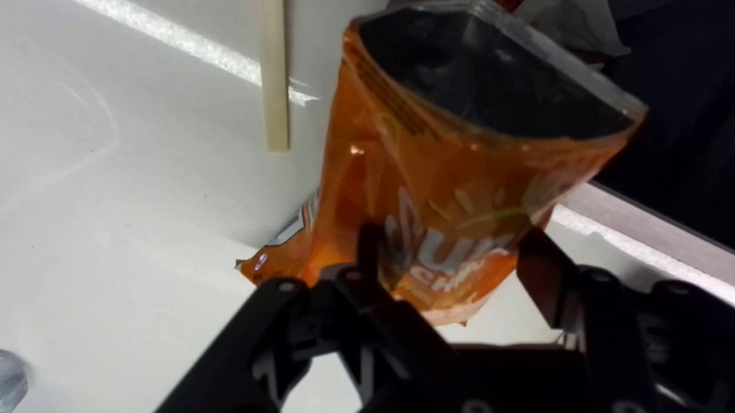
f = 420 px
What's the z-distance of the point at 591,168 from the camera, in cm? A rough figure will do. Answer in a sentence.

Looking through the camera, the point at 591,168 is about 13 cm away.

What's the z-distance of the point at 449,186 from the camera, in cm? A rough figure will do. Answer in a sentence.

Looking through the camera, the point at 449,186 is about 12 cm away.

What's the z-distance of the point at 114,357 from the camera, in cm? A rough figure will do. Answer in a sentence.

Looking through the camera, the point at 114,357 is about 25 cm away.

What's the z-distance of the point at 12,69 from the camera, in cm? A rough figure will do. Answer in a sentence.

Looking through the camera, the point at 12,69 is about 18 cm away.

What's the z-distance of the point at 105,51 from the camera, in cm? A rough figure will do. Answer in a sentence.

Looking through the camera, the point at 105,51 is about 18 cm away.

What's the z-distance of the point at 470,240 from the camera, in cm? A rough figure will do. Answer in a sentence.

Looking through the camera, the point at 470,240 is about 13 cm away.

